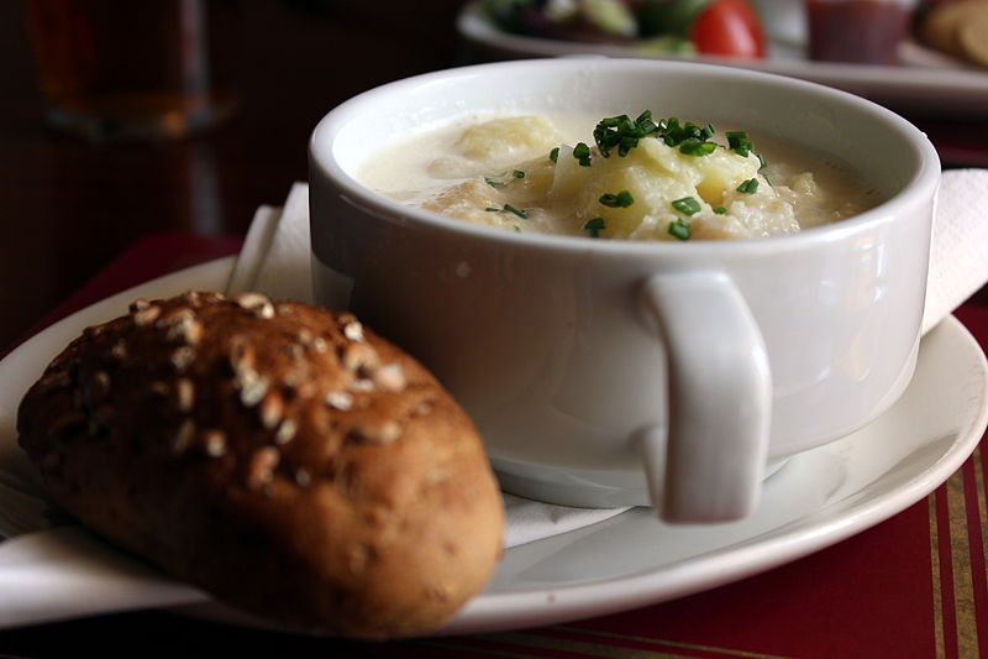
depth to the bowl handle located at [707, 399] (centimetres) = 30.0
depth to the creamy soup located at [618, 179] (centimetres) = 35.6
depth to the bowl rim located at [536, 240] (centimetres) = 31.6
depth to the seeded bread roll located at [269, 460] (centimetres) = 29.2
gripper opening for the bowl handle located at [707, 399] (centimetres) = 1.7
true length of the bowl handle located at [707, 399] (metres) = 0.042
